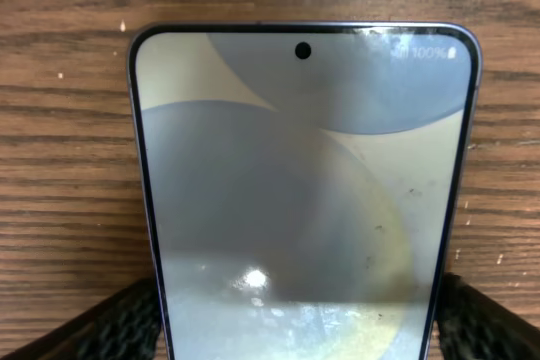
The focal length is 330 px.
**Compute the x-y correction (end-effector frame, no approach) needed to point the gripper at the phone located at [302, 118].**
Right: 0.004 m; up: 0.052 m.

